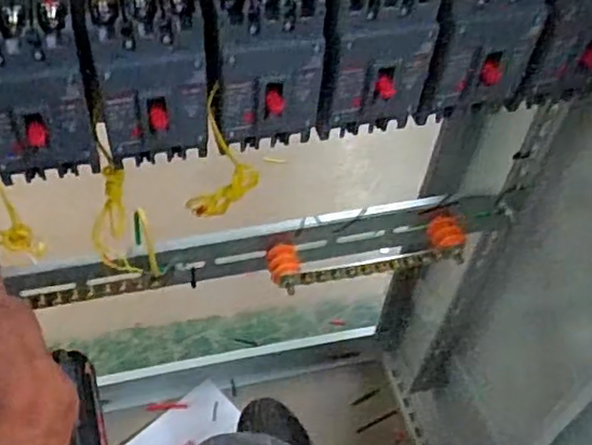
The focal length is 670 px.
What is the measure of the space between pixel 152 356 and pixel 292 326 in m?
0.295

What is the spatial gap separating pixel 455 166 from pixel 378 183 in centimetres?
70.0

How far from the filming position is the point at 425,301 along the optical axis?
115.3 cm

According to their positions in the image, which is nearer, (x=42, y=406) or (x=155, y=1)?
(x=42, y=406)

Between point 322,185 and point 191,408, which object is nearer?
point 191,408

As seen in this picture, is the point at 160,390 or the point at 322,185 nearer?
the point at 160,390

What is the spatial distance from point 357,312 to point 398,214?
677mm

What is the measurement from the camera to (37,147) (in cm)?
45.8

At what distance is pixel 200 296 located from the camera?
52.68 inches

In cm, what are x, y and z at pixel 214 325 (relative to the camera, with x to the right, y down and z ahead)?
(-16.6, 20.8, 134.5)

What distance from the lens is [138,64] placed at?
0.436 meters

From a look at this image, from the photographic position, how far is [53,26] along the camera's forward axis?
1.413 feet

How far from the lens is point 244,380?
1269mm

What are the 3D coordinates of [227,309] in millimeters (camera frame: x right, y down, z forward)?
(-140, 176, 1353)

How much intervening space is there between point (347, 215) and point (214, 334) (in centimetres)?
64.0

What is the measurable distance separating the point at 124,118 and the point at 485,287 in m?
0.646

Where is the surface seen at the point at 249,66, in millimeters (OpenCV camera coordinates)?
(-33, -108, 462)

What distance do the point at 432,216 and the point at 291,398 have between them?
63.8 cm

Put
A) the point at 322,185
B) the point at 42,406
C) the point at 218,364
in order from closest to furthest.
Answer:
1. the point at 42,406
2. the point at 218,364
3. the point at 322,185

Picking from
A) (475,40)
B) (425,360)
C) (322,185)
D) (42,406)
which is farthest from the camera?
(322,185)

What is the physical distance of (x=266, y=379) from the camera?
50.46 inches

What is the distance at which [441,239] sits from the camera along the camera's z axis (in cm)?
76.3

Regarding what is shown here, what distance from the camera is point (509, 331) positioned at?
0.942m
